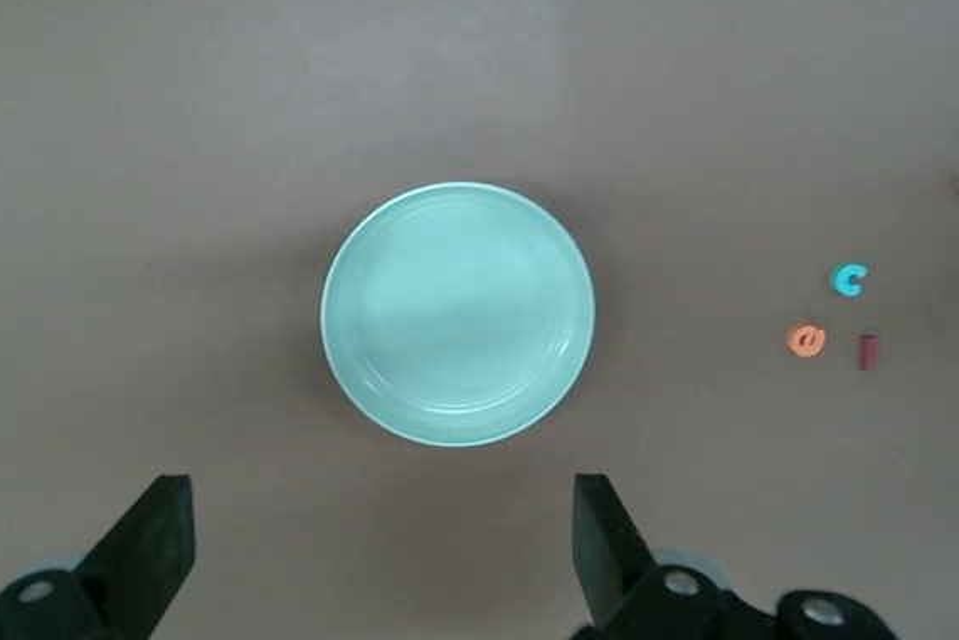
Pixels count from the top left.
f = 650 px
Prompt: Measure the width of the green plate seen at (460, 310) from the image.
Response: 198 mm

